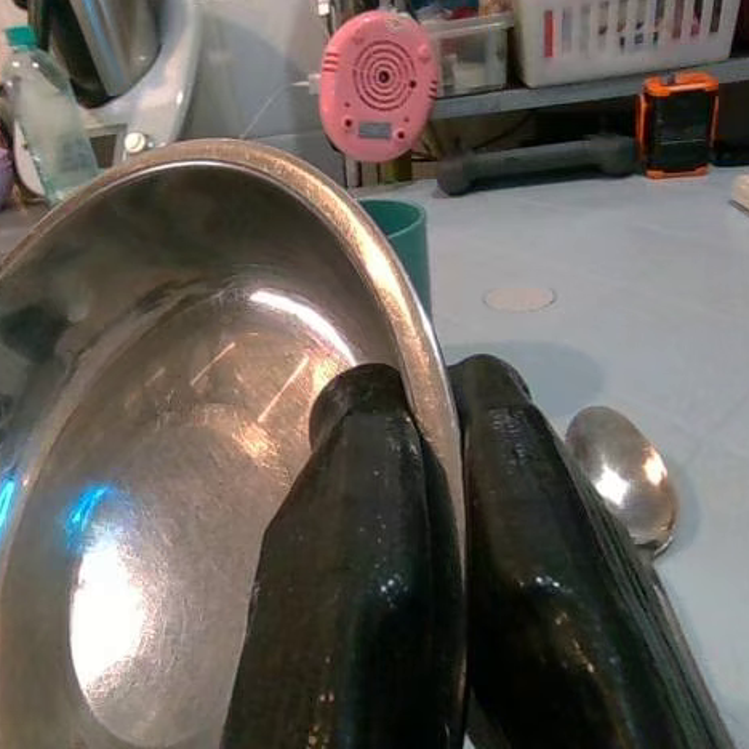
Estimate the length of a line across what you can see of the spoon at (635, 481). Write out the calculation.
Actual size ≈ 6.3 cm
Edges: (582, 409), (673, 533)
Apparent size = √((673 − 582)² + (533 − 409)²) = 154 px
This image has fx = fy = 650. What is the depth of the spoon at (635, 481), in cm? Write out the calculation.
Depth = focal length × actual size ÷ apparent size = 650 × 6.3 ÷ 154 = 26.6 cm
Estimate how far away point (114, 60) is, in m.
0.897
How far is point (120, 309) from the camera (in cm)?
16.6
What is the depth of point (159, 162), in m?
0.133
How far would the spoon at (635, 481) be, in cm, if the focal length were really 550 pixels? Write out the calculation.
Depth = focal length × actual size ÷ apparent size = 550 × 6.3 ÷ 154 = 22.5 cm
